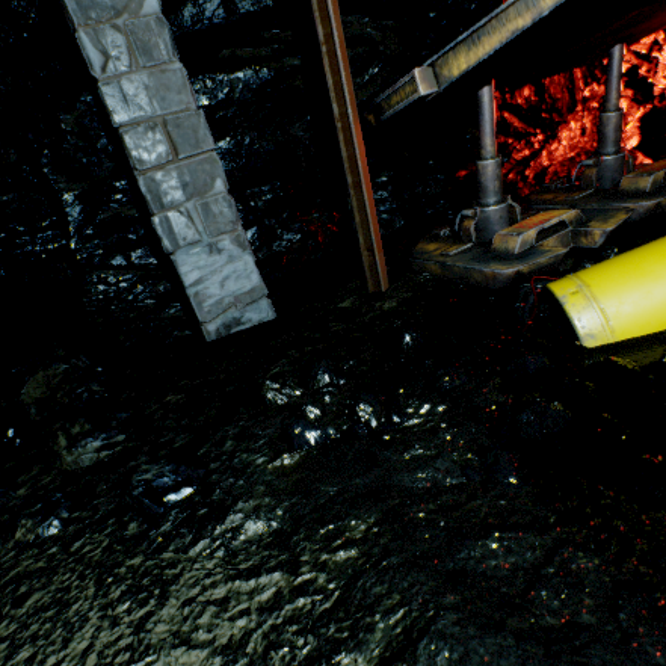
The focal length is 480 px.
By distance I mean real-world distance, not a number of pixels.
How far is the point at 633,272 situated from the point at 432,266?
199cm

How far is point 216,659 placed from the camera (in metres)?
1.78

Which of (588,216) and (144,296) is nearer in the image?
(588,216)

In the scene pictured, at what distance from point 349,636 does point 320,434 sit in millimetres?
1346

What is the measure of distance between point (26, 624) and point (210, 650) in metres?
0.96

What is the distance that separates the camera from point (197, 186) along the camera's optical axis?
15.7 feet

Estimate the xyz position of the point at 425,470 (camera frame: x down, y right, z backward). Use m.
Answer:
(0.72, 0.49, -2.54)

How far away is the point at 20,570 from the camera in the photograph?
8.23ft

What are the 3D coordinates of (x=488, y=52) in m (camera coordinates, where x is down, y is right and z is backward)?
(-1.98, 1.09, -3.41)

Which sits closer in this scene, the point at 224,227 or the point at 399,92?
the point at 399,92

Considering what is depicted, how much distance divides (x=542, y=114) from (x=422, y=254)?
3.83 metres

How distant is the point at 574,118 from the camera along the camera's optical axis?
8.30 m

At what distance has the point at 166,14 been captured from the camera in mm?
6107

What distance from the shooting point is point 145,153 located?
452cm

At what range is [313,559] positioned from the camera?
83.4 inches

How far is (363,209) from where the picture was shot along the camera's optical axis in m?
4.78

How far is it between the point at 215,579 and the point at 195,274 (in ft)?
11.1

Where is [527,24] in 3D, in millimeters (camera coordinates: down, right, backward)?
(-1961, 1238, -3087)

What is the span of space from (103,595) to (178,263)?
131 inches

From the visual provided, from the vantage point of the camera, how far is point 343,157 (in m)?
4.62

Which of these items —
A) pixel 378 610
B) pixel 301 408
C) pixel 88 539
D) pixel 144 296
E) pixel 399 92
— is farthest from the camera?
pixel 144 296

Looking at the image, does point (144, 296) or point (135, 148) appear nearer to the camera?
point (135, 148)

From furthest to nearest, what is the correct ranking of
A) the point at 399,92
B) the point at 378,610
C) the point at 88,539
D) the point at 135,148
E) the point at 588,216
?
the point at 588,216, the point at 135,148, the point at 399,92, the point at 88,539, the point at 378,610
